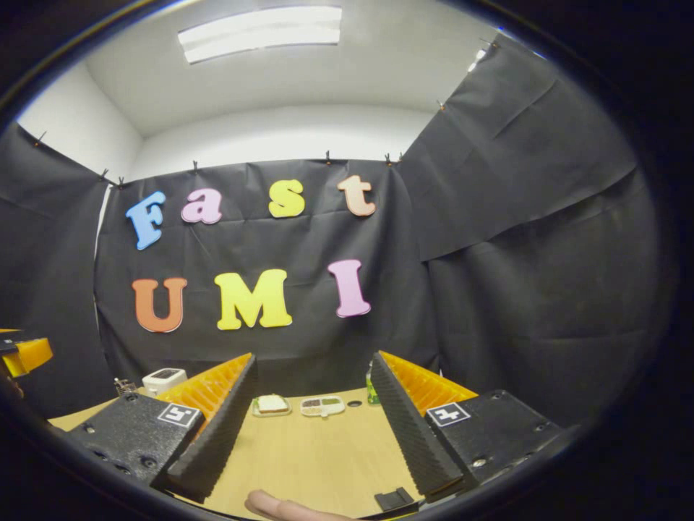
**Question:** Which is farther from the spot the photo was taken from, the surface at column 354, row 419 or the surface at column 483, row 234? Tell me briefly.
**Answer:** That's the surface at column 483, row 234.

**Question:** Find the real distance, not the image one, between the surface at column 354, row 419 and the surface at column 361, row 287. I need it in centimetres. Round it. Tell me briefly.
**Answer:** 70 cm

**Question:** Looking at this photo, what's the depth of the surface at column 384, row 274? I need it in centimetres. Round it. Tell me briefly.
**Answer:** 122 cm.

